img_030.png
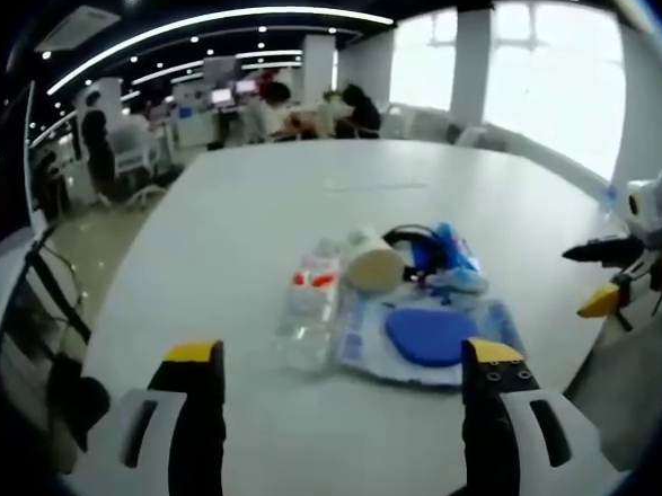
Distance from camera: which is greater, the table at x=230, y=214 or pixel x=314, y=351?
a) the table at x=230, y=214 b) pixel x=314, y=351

a)

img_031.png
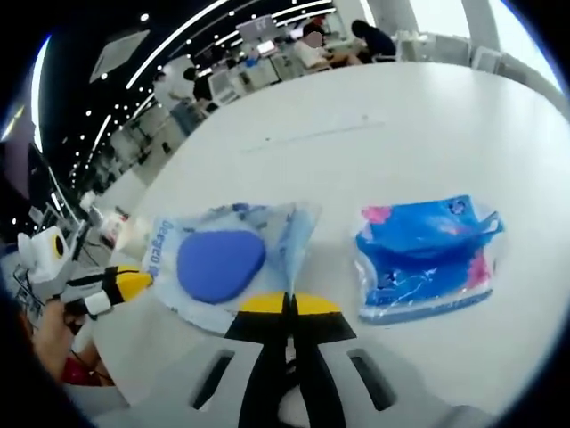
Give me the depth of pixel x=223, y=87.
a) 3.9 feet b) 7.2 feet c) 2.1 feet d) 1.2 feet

b)

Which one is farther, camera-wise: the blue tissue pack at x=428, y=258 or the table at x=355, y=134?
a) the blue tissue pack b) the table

b)

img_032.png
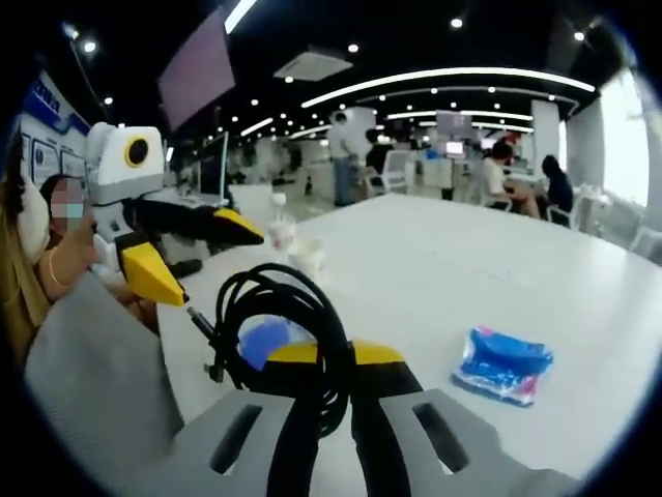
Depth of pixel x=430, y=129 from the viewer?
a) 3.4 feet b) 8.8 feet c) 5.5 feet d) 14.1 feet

d)

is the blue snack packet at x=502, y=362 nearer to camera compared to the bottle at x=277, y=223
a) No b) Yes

b)

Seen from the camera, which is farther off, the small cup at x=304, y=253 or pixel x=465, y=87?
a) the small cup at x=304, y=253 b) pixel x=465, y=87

b)

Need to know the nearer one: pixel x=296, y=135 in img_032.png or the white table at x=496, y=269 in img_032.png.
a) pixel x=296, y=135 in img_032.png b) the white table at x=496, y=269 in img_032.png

b)

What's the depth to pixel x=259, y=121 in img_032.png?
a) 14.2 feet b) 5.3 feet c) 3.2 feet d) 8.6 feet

a)

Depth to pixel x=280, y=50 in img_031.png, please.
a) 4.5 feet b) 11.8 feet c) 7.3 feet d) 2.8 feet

c)

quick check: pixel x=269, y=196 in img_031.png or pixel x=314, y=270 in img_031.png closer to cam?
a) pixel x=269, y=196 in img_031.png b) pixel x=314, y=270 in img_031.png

b)

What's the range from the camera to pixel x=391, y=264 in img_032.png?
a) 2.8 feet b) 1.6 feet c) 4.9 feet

b)

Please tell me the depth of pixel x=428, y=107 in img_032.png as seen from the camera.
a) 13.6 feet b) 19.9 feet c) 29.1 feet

a)

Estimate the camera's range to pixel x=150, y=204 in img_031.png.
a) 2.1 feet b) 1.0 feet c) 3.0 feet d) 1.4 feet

d)

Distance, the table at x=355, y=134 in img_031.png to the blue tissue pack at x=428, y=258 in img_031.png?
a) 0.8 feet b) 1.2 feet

a)

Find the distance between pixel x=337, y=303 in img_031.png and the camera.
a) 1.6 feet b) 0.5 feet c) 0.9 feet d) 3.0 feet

b)

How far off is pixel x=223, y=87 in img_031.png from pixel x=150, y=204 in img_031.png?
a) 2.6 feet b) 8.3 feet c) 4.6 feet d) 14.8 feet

b)

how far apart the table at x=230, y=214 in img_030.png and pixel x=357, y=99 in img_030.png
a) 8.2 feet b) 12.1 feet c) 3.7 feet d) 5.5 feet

a)

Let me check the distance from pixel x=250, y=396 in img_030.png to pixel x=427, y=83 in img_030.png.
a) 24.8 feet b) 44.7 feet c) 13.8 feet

c)

